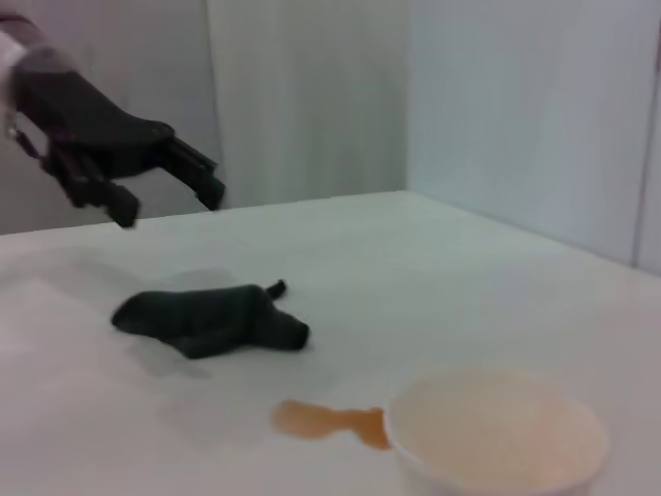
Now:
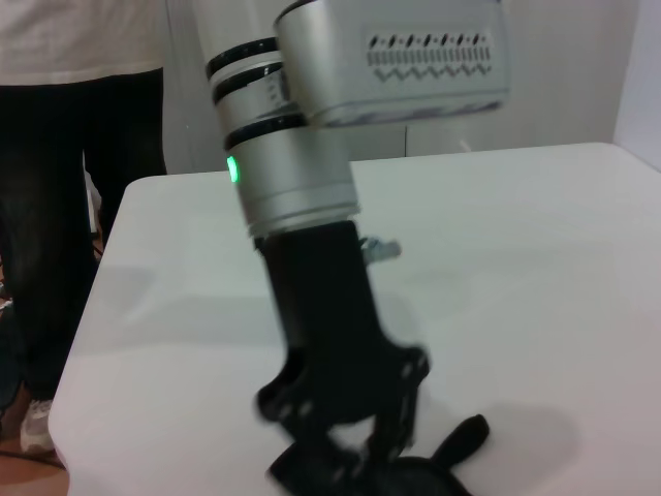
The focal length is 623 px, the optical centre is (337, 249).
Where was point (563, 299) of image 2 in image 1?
[384, 279]
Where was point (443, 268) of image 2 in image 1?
[279, 272]
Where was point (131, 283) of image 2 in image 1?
out of view
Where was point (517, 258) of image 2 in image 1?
[342, 260]
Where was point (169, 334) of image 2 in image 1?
[6, 344]
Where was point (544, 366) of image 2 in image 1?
[376, 318]
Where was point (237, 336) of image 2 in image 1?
[81, 337]
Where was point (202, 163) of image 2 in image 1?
hidden
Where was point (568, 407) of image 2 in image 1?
[399, 339]
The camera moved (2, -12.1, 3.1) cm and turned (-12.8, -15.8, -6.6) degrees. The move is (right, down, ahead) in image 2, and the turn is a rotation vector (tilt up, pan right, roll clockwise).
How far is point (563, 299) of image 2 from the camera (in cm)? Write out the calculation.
Same point in image 1: (384, 279)
Lens distortion: small
With the camera's turn undone = (384, 279) rotated by (12.8, 15.8, 6.6) degrees = (572, 152)
Shift in y = 152 - 299 = -147 px
Pixels from centre = 152 - 249 = -97 px
Depth = (focal length * move down - pixels from centre * move ahead) / shift = (623 * (-12.1) - (-97) * 3.1) / (-147) = (-7538.3 - (-300.7)) / (-147) = -7237.6 / (-147) = 49.2 cm
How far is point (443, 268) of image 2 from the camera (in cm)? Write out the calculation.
Same point in image 1: (279, 272)
Lens distortion: small
With the camera's turn undone = (279, 272) rotated by (12.8, 15.8, 6.6) degrees = (459, 133)
Shift in y = 133 - 268 = -135 px
Pixels from centre = 133 - 249 = -116 px
Depth = (focal length * move down - pixels from centre * move ahead) / shift = (623 * (-12.1) - (-116) * 3.1) / (-135) = (-7538.3 - (-359.6)) / (-135) = -7178.7 / (-135) = 53.2 cm
